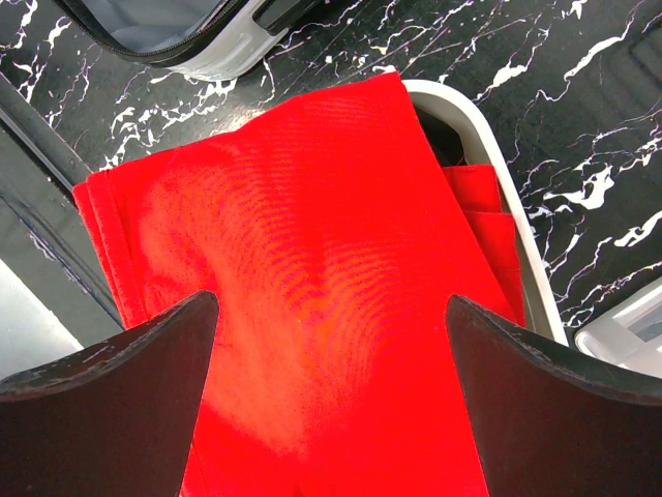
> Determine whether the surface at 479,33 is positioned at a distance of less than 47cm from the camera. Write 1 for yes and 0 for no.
1
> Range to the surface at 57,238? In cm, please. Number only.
45.1
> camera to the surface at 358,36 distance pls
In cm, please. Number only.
35.8
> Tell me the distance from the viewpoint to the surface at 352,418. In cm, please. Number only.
27.7
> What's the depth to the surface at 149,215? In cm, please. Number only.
26.0
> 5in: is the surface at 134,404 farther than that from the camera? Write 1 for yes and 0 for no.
0
